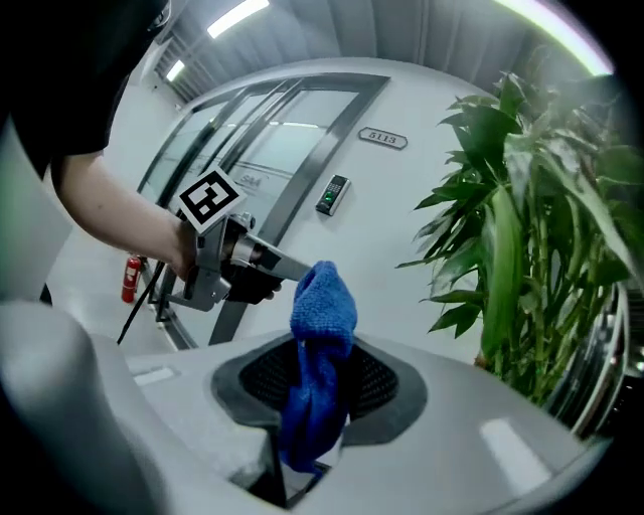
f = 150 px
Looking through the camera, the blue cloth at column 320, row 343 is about 73 mm away.
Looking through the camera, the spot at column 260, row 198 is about 821 mm away.
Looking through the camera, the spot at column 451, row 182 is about 359 mm away.
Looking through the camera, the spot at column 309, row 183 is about 671 mm away.
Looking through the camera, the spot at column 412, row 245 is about 533 mm away.
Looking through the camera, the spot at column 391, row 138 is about 636 mm away.
